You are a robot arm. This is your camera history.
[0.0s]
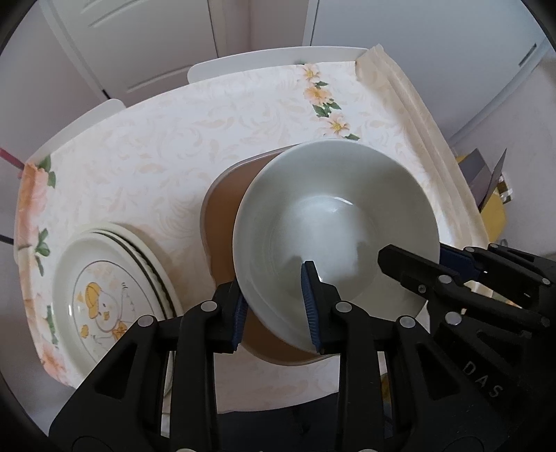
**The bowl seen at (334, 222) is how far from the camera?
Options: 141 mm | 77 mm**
141 mm

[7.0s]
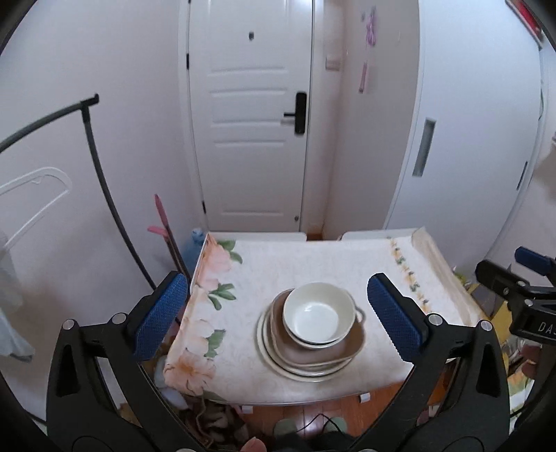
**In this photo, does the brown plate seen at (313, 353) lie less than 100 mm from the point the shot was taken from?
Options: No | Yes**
No

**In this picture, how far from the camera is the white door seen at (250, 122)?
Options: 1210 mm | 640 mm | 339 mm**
1210 mm

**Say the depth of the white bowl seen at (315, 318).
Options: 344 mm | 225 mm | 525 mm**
344 mm

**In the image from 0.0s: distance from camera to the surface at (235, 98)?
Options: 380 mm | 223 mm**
223 mm

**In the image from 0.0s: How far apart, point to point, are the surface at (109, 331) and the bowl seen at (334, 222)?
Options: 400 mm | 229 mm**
229 mm

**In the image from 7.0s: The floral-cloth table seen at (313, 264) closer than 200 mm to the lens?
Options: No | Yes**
No

